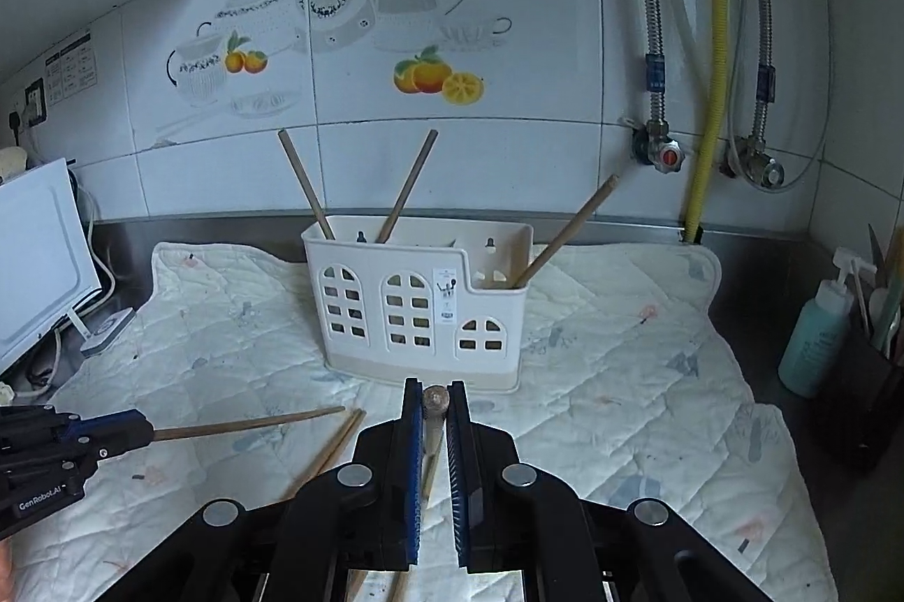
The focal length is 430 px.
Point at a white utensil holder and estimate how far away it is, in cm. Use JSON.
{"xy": [423, 306], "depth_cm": 35.7}
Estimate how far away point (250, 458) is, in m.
0.317
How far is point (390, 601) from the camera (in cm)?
21.2
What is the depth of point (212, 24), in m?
0.435
